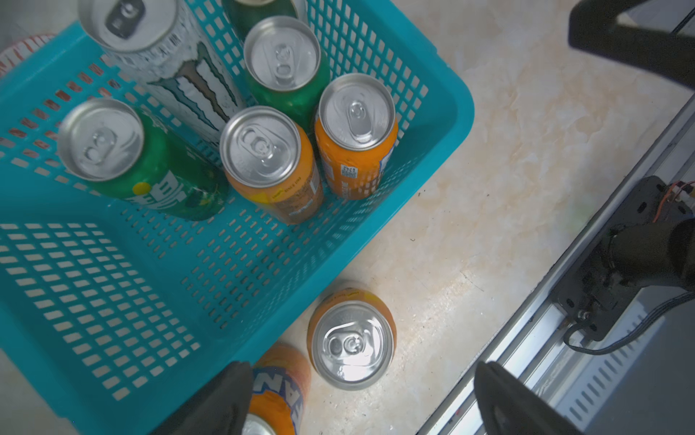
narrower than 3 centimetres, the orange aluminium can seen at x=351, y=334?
No
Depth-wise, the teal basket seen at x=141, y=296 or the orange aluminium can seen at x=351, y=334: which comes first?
The orange aluminium can
